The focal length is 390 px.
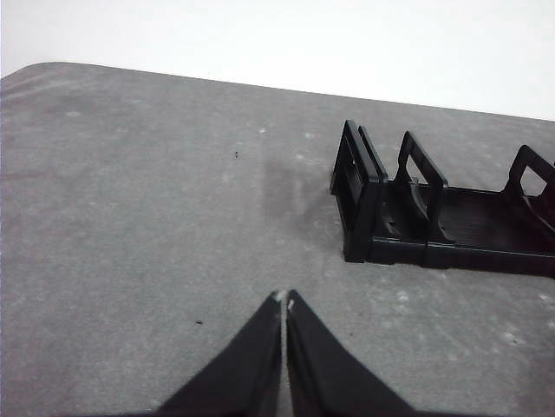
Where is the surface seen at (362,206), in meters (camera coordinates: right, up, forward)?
(0.060, 0.002, 0.298)

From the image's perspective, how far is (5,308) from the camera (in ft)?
0.798

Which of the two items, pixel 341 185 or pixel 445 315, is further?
pixel 341 185

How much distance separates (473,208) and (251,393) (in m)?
0.398

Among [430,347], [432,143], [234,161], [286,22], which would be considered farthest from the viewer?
[286,22]

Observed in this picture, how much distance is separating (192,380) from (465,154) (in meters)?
0.563

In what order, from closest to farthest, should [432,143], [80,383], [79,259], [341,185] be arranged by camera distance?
[80,383], [79,259], [341,185], [432,143]

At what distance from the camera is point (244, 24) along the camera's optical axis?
65.0 centimetres

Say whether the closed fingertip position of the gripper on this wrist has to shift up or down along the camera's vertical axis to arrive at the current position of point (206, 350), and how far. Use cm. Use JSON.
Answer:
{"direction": "down", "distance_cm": 5.5}

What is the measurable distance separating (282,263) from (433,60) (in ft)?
1.793

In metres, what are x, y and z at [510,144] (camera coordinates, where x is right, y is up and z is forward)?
(0.348, 0.099, 0.609)

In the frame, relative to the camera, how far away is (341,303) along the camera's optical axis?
0.284 meters

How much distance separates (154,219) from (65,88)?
1.183ft

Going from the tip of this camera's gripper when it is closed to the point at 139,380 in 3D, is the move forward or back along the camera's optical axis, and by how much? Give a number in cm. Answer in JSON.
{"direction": "forward", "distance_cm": 9.3}

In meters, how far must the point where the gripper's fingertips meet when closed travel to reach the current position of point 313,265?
0.193

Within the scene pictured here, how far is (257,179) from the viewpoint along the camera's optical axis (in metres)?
0.419

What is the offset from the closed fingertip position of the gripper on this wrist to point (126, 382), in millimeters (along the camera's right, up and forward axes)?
(-86, -64, 90)

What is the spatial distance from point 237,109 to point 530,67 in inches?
20.70

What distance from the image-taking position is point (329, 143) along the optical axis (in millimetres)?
523

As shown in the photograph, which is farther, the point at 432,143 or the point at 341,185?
the point at 432,143

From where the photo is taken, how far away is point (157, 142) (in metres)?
0.461

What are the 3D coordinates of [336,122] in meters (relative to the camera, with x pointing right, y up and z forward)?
(0.078, 0.132, 0.597)

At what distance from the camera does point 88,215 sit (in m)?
0.332

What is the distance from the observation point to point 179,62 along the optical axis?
680mm

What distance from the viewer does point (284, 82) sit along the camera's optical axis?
70.1 cm

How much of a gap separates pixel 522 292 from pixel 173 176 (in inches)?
13.03
